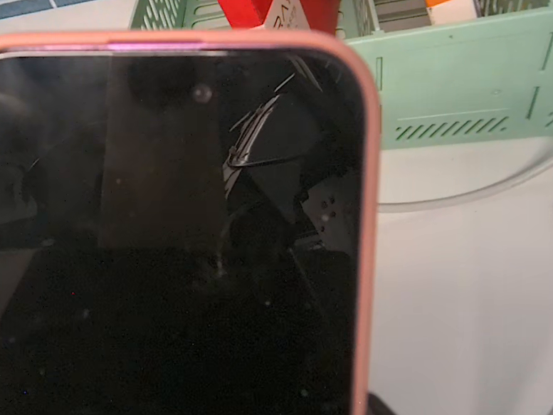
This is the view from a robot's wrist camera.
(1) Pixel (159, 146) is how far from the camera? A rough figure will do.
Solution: 0.07 m
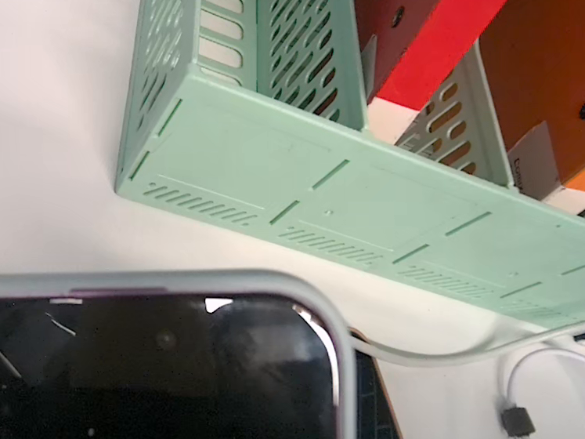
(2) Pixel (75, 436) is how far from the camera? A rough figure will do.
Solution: 0.07 m
